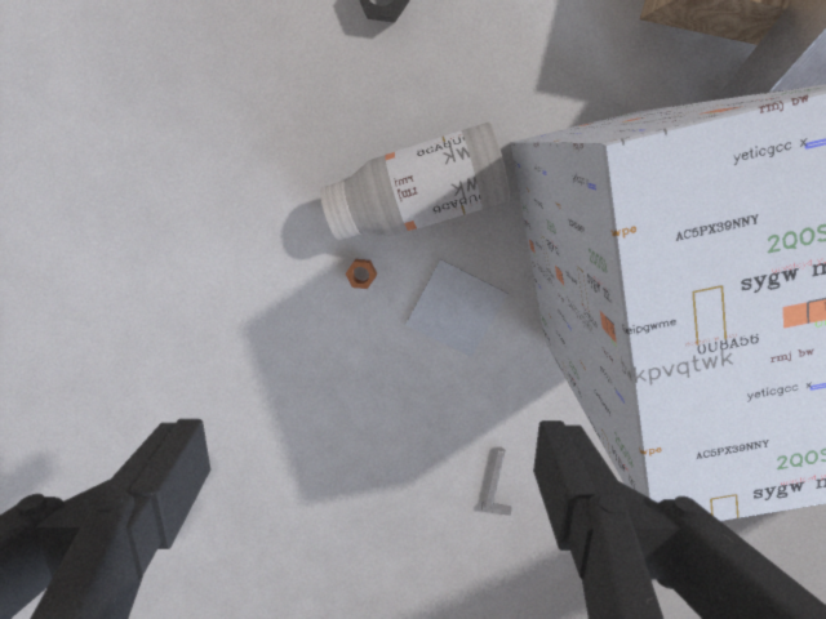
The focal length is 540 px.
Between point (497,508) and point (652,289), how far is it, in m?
0.261
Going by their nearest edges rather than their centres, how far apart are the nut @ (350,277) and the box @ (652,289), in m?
0.091
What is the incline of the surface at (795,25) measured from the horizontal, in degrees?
90
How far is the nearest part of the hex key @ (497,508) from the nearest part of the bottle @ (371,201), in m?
0.158
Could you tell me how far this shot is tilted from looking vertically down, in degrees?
18
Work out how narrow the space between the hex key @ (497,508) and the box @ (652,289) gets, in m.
0.078
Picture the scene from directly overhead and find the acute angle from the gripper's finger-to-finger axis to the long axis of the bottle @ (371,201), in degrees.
18
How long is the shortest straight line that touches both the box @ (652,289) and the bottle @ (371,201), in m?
0.009
